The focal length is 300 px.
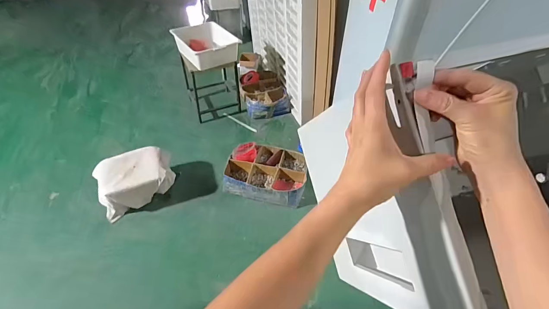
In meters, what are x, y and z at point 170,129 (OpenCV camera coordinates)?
(-0.599, -0.146, 1.742)

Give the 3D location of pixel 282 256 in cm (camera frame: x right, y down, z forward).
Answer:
(0.6, 8.4, 24.7)

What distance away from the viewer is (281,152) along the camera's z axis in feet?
4.756

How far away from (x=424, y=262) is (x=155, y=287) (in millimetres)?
1147

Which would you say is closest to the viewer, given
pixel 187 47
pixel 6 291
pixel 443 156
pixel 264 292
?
pixel 264 292

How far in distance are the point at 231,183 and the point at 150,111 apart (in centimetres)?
80.9

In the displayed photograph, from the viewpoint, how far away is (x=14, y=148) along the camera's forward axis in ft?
5.074

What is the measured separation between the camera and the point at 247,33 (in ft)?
7.744

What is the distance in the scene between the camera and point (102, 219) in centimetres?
127.8

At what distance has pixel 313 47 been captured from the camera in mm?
1416

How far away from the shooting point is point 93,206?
131.9 cm

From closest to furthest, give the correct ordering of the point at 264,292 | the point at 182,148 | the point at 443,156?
the point at 264,292, the point at 443,156, the point at 182,148

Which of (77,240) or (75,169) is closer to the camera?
(77,240)

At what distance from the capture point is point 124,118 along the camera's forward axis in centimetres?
175.5

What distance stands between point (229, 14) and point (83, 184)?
1.505m

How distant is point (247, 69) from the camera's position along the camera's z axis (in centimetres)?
203.6

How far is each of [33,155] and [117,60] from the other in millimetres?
931

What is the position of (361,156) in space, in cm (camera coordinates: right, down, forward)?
(8.3, 0.2, 28.9)

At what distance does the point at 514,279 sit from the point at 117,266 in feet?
4.236

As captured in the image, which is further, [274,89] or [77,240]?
[274,89]

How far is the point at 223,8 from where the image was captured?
215.0cm

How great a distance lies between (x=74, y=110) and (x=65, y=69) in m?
0.496
